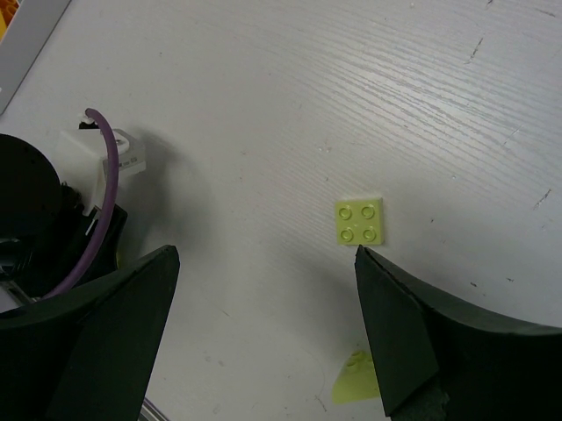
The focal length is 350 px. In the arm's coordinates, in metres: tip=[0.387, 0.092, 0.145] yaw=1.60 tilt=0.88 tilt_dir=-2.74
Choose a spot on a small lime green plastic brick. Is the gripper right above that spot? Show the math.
Small lime green plastic brick: pixel (357, 217)
Where the gripper would land: (334, 226)
Offset right in the image ≈ 0.017 m
Offset up in the image ≈ 0.008 m
Image right, in the arm's axes = (cos(yaw), sin(yaw)) = (cos(1.60), sin(1.60)) = (-0.029, 1.000)
Image up, in the arm's axes = (-sin(yaw), cos(yaw)) = (-1.000, -0.029)
Move = offset right * image right + offset up * image up = 0.017 * (-0.029, 1.000) + 0.008 * (-1.000, -0.029) = (-0.008, 0.017) m
Target = tip + move = (0.387, 0.092) + (-0.008, 0.017) = (0.379, 0.109) m
Distance to move = sqrt((-0.008)^2 + 0.017^2) = 0.019 m
Lined up (within 0.02 m)? 0.019 < 0.02, so yes
